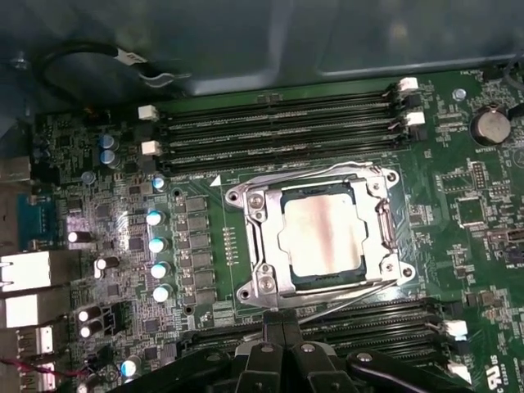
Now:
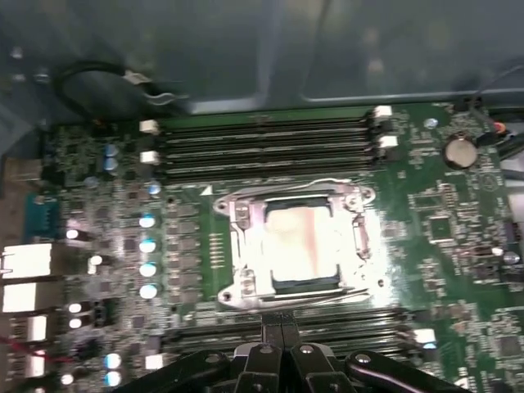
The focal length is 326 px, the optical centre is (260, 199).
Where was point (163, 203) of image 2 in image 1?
[169, 197]
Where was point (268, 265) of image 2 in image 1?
[286, 260]
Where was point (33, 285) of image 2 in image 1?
[35, 296]
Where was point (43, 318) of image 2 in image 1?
[49, 329]
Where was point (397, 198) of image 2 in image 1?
[423, 180]
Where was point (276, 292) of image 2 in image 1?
[297, 288]
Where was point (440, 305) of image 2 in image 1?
[470, 293]
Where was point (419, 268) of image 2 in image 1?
[448, 254]
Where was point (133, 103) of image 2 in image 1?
[128, 86]
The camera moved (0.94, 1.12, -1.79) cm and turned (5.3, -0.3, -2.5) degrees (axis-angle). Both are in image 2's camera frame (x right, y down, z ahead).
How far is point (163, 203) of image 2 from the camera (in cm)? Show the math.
Match in image 1: (169, 197)
Lens distortion: small
Corrected for the turn = (169, 197) rotated by (-5.3, 0.3, 2.5) degrees = (170, 223)
Parallax in y = 223 - 203 = 20 px
Pixels from centre = 223 - 199 = 24 px
Depth = (focal length × move down - pixels from centre × move ahead) / parallax = (326 × 1.12 - 24 × (-1.79)) / 20 = (365.12 - (-42.96)) / 20 = 408.08 / 20 = 20.4 cm
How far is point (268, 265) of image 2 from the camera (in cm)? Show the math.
Match in image 1: (286, 260)
Lens distortion: small
Corrected for the turn = (286, 260) rotated by (-5.3, 0.3, 2.5) degrees = (285, 293)
Parallax in y = 293 - 265 = 28 px
Pixels from centre = 293 - 199 = 94 px
Depth = (focal length × move down - pixels from centre × move ahead) / parallax = (326 × 1.12 - 94 × (-1.79)) / 28 = (365.12 - (-168.26)) / 28 = 533.38 / 28 = 19.0 cm
